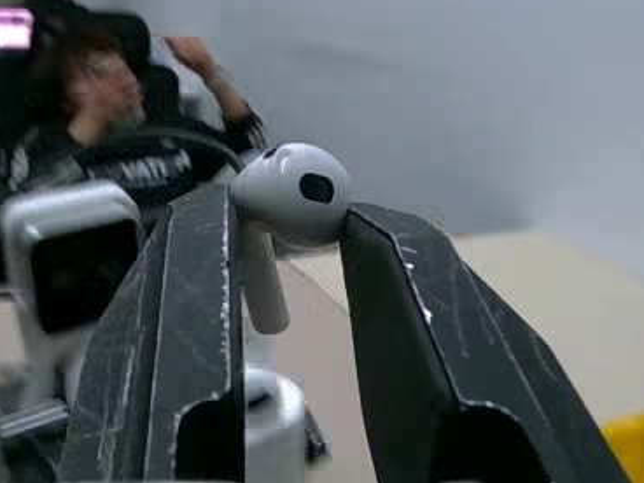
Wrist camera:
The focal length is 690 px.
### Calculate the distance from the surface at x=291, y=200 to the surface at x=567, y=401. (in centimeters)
~4.7 centimeters

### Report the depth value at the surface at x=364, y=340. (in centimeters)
Looks like 8.8 centimeters.

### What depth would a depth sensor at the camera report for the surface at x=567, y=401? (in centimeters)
Its depth is about 6.6 centimeters.

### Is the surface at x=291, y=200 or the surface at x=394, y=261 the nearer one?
That's the surface at x=394, y=261.

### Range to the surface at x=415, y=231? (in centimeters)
I'd say 8.3 centimeters.

